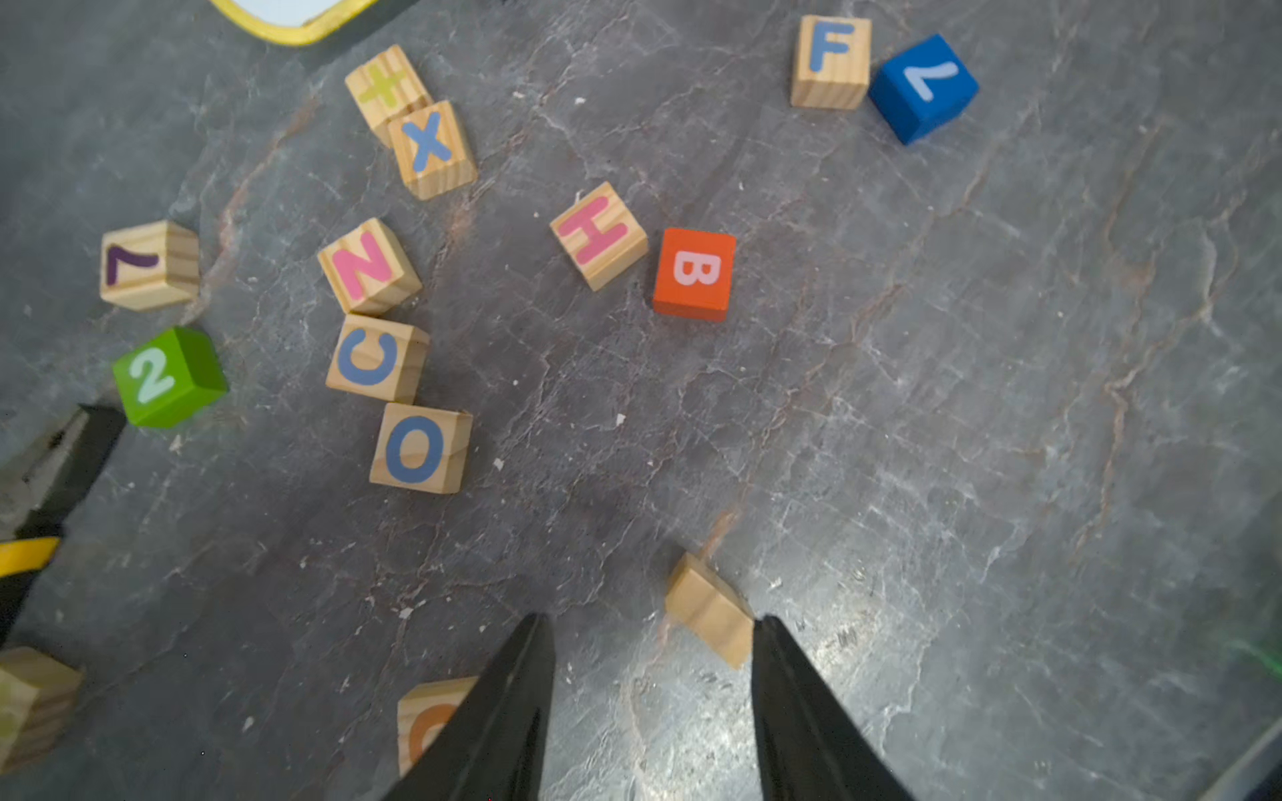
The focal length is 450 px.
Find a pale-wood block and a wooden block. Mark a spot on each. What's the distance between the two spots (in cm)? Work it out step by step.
Pale-wood block: at (367, 265), depth ≈ 18.7 cm
Wooden block: at (149, 274), depth ≈ 19.3 cm
Offset in the image plane ≈ 9.8 cm
Depth offset = 19.3 - 18.7 = 0.6 cm
Total distance = √(offset in the image plane² + depth offset²) = √(9.8² + 0.6²) = 9.8 cm
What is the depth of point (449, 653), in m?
0.173
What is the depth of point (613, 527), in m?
0.177
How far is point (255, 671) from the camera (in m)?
0.177
